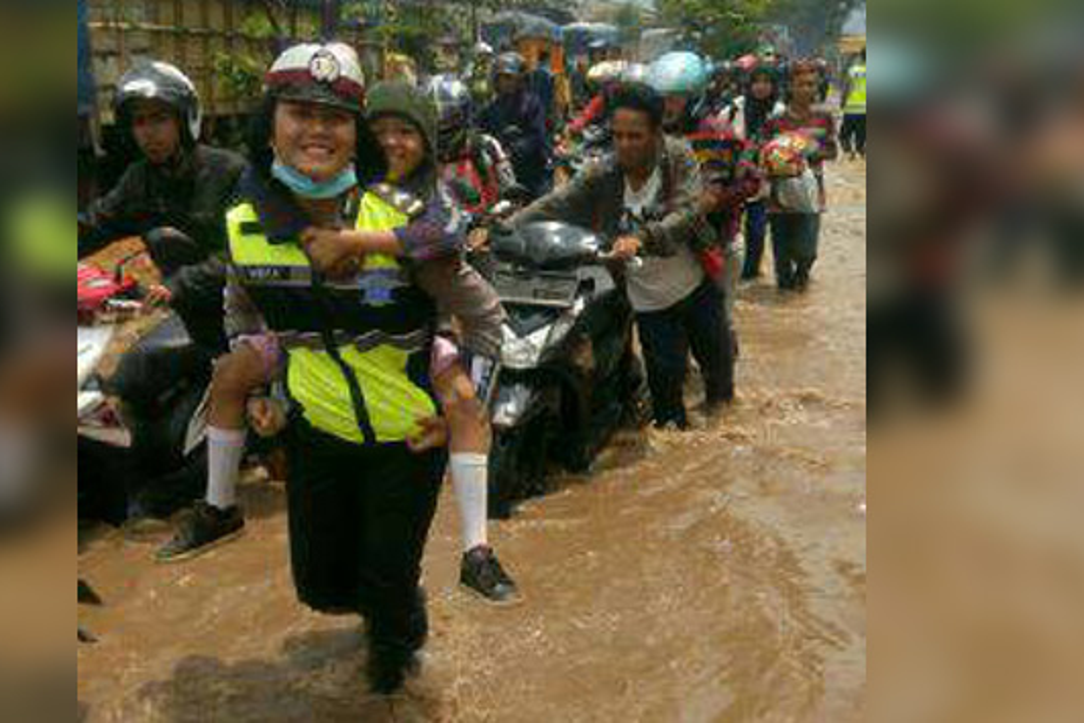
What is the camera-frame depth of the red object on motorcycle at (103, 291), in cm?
591.4
